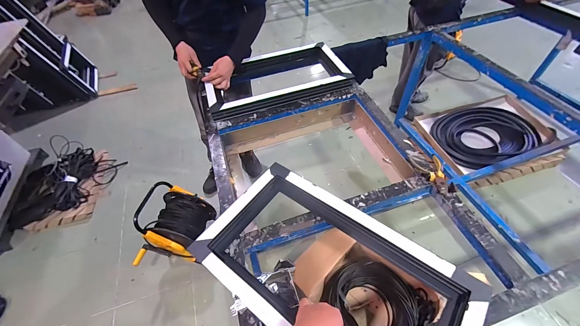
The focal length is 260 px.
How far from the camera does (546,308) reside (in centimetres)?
125.1

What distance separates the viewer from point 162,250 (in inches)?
50.84

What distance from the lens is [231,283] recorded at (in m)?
0.58

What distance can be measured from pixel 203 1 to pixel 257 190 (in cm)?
78.9

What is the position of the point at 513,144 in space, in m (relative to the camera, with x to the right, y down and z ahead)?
(1.526, -0.130, 1.762)

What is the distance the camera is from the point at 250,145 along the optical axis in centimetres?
107.9

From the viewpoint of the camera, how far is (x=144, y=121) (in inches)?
86.03

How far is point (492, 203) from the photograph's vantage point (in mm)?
1653

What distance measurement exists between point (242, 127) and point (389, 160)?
1.899 ft

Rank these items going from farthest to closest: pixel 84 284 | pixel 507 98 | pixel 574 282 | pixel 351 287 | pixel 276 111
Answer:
pixel 507 98
pixel 84 284
pixel 351 287
pixel 276 111
pixel 574 282

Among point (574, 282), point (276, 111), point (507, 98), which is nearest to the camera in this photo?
point (574, 282)

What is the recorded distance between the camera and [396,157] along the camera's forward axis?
952 millimetres

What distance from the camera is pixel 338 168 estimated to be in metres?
1.86

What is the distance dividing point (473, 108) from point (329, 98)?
153.2 cm

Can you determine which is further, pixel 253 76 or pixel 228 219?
pixel 253 76

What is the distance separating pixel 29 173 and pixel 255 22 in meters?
2.11

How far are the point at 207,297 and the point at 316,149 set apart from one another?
4.175ft

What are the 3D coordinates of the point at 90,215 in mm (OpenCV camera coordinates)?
(-1362, 359, 1755)

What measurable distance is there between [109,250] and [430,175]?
6.365 feet

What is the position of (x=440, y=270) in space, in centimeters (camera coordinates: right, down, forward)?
(33.1, 23.6, 56.5)

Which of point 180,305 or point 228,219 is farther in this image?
point 180,305

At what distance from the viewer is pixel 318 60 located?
4.055 feet

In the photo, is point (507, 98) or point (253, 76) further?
point (507, 98)
